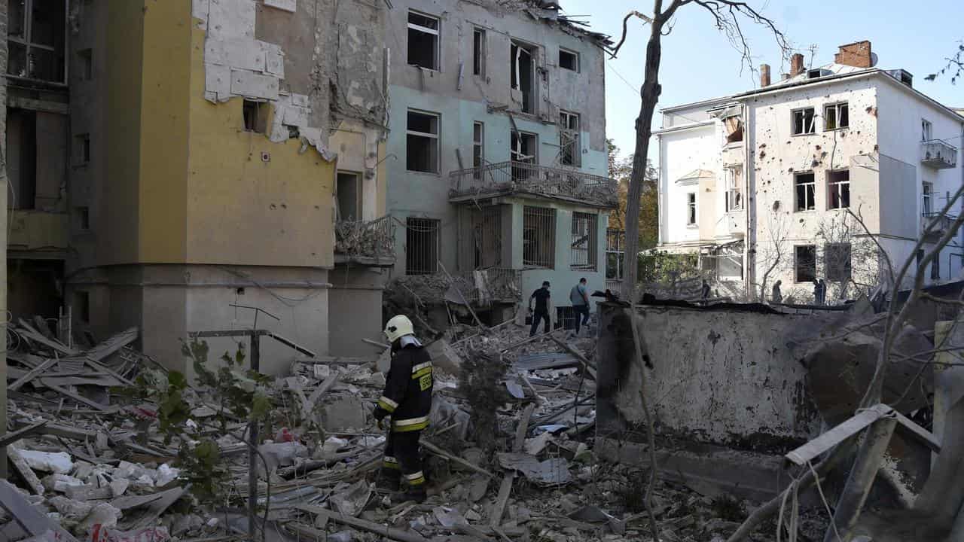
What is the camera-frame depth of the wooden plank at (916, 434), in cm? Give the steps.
Opposite edges: (894, 417), (939, 446)
True size across the line of sight ≈ 27.9 cm
Size in pixels = √((939 - 894)² + (446 - 417)²) = 54 px
Focal length ≈ 750 px
Depth = focal length × true size / size in pixels = 750 × 27.9 / 54 = 387.5 cm
